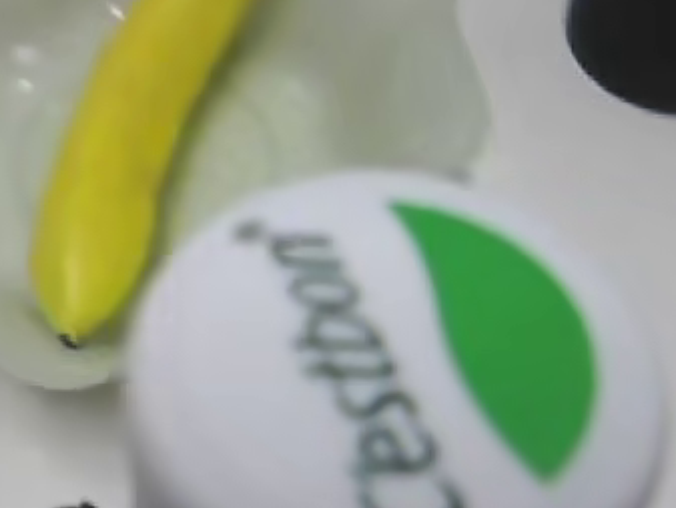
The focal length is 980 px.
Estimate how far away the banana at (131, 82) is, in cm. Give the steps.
Actual size ~ 3.4 cm
Edges: (94, 66), (193, 110)
Size in pixels = sqrt((193 - 94)**2 + (110 - 66)**2) = 108 px
Distance from the camera = focal length * actual size / size in pixels = 980 * 3.4 / 108 = 30.9 cm
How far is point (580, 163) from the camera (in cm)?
35.1
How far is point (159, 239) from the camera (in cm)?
32.1
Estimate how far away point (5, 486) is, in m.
0.284
